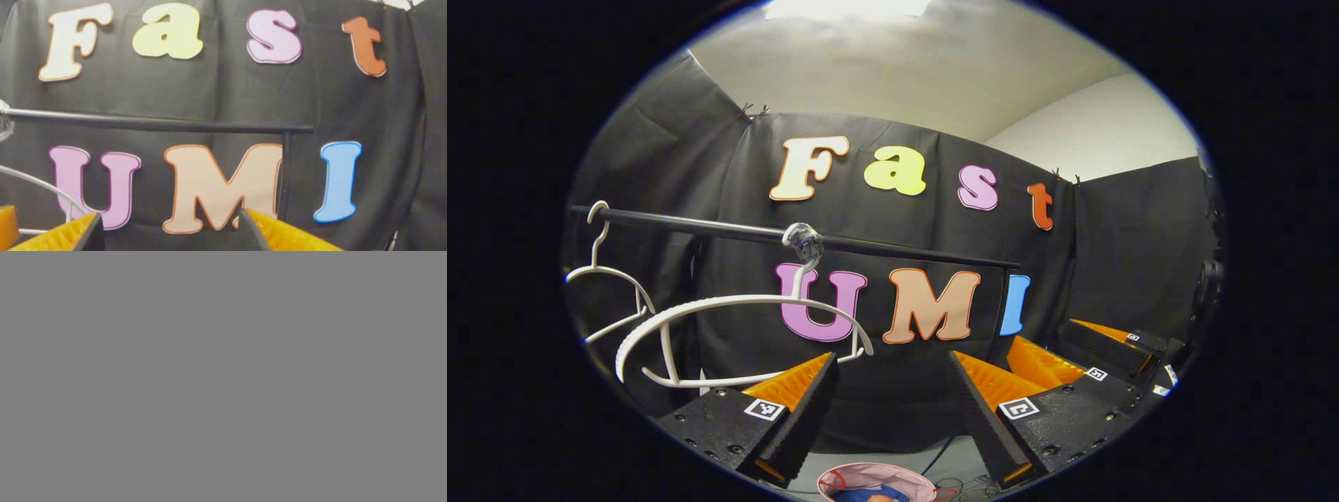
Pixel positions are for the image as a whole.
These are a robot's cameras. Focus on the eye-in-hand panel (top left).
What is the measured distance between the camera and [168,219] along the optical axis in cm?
67.7

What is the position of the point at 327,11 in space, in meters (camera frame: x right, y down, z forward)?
(0.456, -0.510, 0.919)

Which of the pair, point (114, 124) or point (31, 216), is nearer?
point (114, 124)

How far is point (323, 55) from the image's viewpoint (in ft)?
2.790

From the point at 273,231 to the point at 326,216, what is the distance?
0.730m

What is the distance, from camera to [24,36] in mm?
754

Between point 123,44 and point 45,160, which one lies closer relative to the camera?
point 45,160

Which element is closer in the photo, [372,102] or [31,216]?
[31,216]

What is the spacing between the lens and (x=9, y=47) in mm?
724

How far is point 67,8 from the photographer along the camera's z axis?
819mm

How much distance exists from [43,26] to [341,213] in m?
1.351

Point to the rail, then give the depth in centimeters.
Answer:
[135,120], 32.2 centimeters

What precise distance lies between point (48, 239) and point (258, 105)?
72.2 centimetres

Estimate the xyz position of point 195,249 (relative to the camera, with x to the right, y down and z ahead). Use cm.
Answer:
(-6.4, 41.4, 68.4)

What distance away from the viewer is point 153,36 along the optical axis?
81.2 centimetres

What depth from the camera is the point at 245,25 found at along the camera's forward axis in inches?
33.66

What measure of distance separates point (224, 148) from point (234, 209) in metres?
0.202

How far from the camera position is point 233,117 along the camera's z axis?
76.2cm
